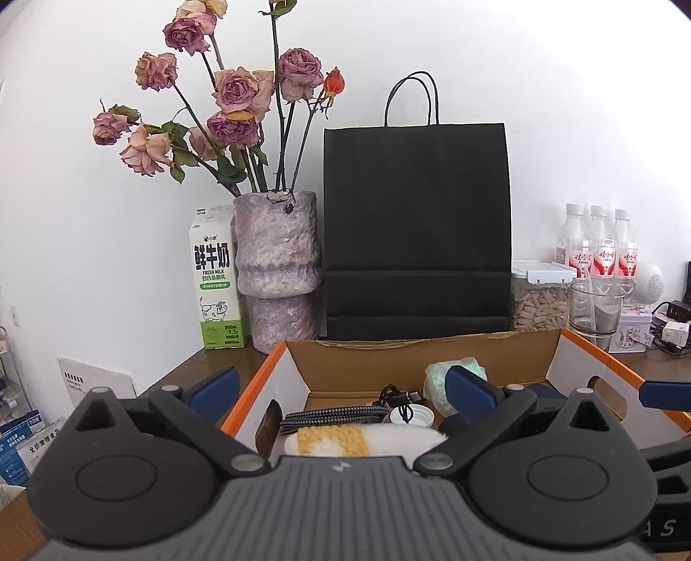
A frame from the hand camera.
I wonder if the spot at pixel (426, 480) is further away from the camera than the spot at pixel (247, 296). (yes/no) No
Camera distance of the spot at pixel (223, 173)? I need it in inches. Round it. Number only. 17
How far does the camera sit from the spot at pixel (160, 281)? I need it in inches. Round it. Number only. 24
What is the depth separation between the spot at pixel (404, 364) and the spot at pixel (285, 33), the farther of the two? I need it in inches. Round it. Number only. 5
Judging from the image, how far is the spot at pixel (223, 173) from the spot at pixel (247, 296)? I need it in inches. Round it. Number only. 8
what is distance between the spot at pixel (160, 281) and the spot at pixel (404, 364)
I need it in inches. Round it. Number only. 22
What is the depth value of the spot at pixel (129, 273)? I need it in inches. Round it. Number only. 25
